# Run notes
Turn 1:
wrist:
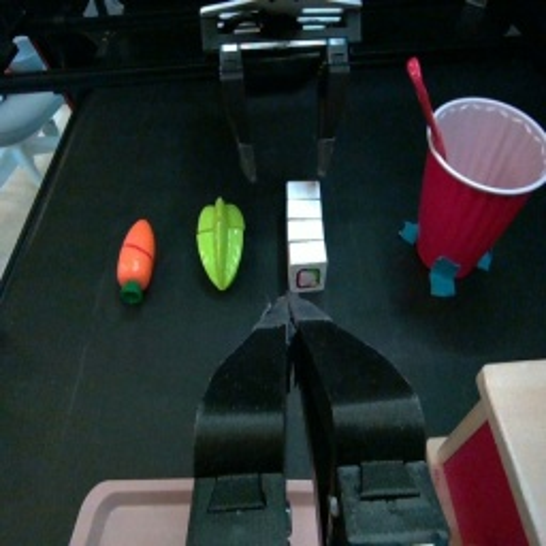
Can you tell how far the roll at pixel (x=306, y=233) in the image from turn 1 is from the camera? 32.8 cm
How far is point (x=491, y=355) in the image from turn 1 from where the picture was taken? 30.3 cm
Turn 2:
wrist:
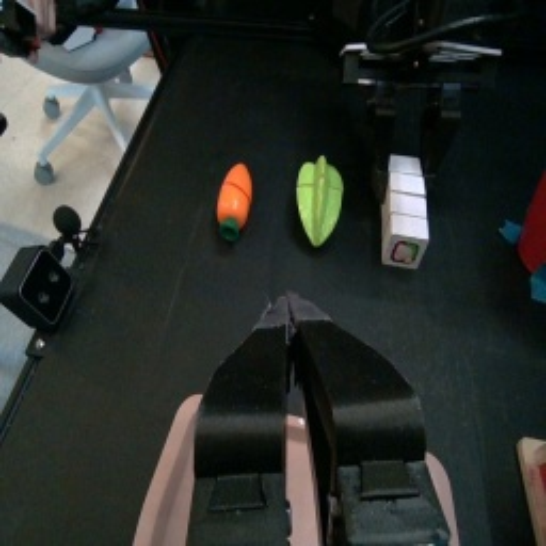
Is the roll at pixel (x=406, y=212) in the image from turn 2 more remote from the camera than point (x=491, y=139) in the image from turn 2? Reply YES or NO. NO
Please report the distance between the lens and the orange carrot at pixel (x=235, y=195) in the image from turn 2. 34.7 cm
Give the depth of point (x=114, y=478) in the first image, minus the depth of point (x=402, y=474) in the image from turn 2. 19.2 cm
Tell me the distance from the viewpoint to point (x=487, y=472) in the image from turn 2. 24.9 cm
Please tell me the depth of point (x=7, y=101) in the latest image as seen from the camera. 160.4 cm
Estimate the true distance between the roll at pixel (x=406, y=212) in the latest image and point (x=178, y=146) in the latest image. 28.4 cm
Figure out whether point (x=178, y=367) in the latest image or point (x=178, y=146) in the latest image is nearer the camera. point (x=178, y=367) in the latest image
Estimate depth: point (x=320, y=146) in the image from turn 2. 42.8 cm
